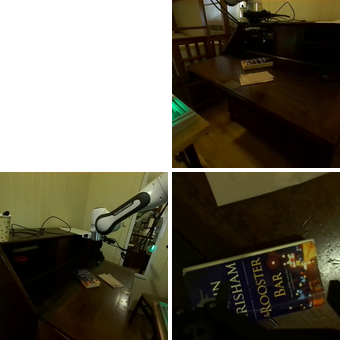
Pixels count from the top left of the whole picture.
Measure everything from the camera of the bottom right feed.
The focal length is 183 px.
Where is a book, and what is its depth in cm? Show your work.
Pixel: (257, 279)
Opposite edges: (191, 301), (318, 271)
Apparent size = sqrt((318 - 191)**2 + (301 - 271)**2) = 130 px
Actual size ~ 18.8 cm
Depth = focal length * actual size / apparent size = 183 * 18.8 / 130 = 26.5 cm
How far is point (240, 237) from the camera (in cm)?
28.0
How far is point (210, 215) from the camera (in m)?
0.27
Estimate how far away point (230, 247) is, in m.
0.28
